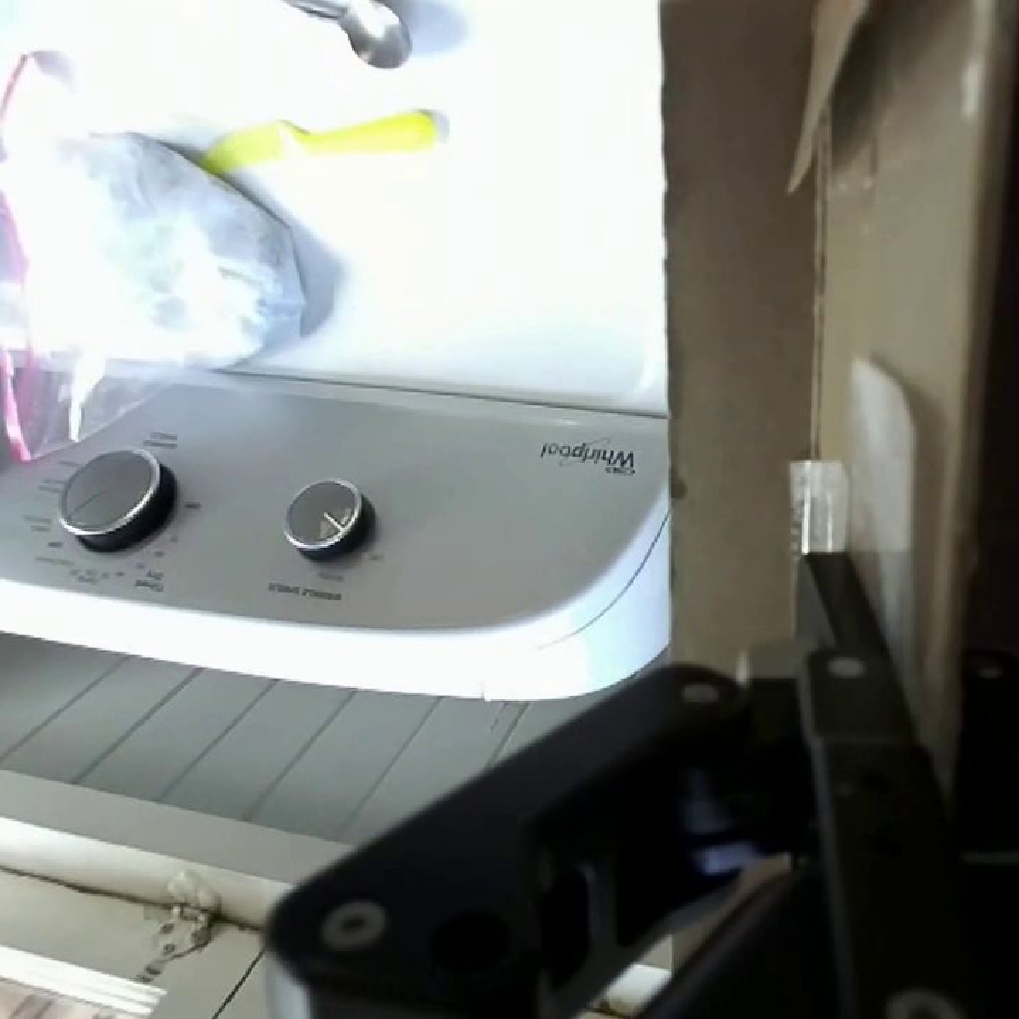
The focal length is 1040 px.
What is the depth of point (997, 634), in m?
0.22
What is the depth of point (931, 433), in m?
0.12
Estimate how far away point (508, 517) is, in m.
0.65
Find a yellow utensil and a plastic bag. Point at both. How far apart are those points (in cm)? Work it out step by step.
Yellow utensil: at (265, 143), depth ≈ 66.4 cm
Plastic bag: at (159, 259), depth ≈ 68.5 cm
Offset across the image ≈ 10.4 cm
Depth offset = 68.5 - 66.4 = 2.1 cm
Total distance = √(offset across the image² + depth offset²) = √(10.4² + 2.1²) = 10.6 cm
